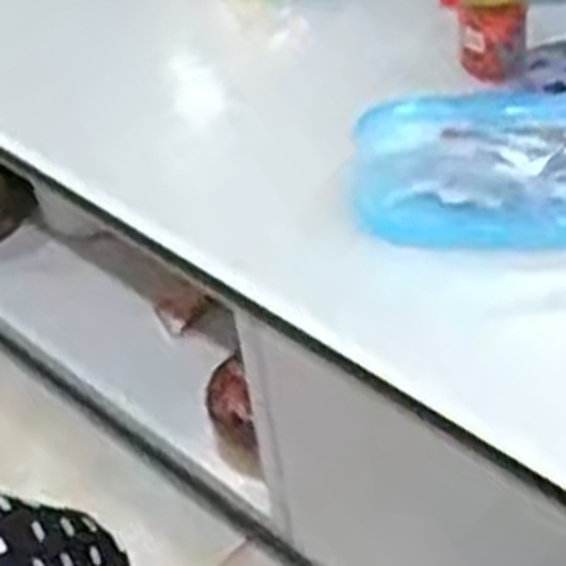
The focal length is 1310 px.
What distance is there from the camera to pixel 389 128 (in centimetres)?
71.8

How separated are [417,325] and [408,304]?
1.4cm

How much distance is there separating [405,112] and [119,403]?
0.408 m

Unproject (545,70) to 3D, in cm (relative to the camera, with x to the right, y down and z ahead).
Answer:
(16.1, -13.0, 78.9)

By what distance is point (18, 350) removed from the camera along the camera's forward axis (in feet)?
3.675

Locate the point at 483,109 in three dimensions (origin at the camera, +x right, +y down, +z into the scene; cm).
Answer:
(11.0, -9.5, 70.9)

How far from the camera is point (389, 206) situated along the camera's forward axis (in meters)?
0.742

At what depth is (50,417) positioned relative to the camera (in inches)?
50.19

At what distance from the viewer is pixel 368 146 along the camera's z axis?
72.3 cm

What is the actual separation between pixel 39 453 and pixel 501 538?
1.559ft

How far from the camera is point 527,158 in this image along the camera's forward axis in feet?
2.378

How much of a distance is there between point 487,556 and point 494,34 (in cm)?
44.3

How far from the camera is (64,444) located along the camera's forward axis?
126.7 centimetres

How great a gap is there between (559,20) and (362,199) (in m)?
0.222

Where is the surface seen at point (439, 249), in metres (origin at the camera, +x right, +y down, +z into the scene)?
(0.090, -0.020, 0.750)

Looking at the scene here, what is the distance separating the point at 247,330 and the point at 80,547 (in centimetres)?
29.7

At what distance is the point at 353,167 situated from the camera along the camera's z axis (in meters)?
0.730

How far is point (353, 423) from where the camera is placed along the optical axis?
914mm
